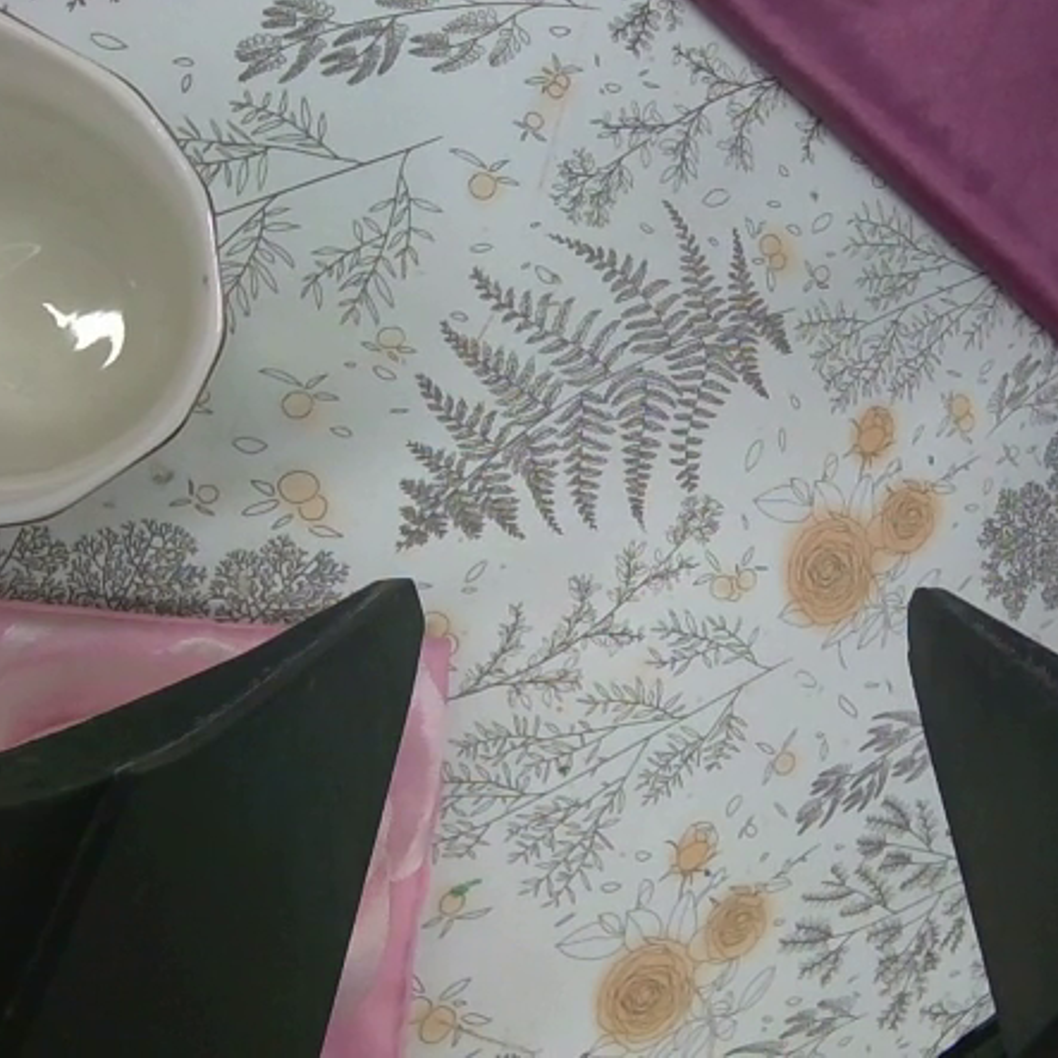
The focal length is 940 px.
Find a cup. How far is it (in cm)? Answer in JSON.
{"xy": [75, 316], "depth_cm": 23.8}
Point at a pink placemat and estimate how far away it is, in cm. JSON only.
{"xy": [15, 674], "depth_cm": 23.5}
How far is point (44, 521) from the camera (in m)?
0.248
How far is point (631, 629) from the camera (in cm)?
32.9
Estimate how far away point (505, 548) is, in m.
0.306
